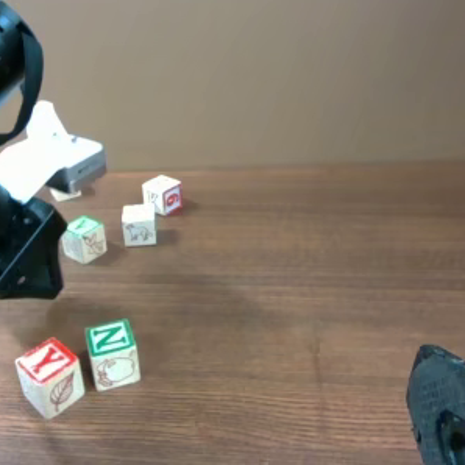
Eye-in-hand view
Question: In the real world, how wide is the green-printed cube at (x=113, y=348)? (in cm) Format: JSON
Answer: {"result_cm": 2.9}

